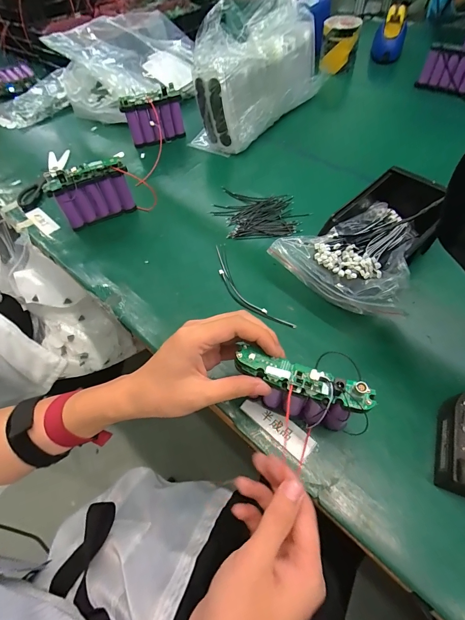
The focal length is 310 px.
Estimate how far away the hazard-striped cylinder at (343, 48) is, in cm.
76.9
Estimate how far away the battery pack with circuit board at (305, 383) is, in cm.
28.9
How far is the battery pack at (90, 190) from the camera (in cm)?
49.3
